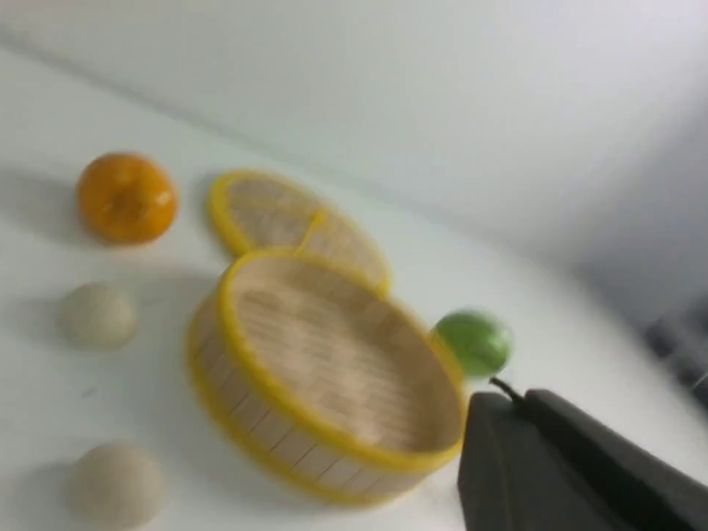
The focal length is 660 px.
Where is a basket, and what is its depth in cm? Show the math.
Location: (296, 413)
Edge pixels: (220, 280), (425, 476)
Span in the image = √((425 - 220)² + (476 - 280)²) = 284 px
Actual span ≈ 19.1 cm
Depth = focal length · actual span / span in the image = 660 · 19.1 / 284 = 44.4 cm
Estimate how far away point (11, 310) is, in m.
0.44
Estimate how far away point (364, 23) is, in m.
0.78
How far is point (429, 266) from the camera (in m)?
0.86
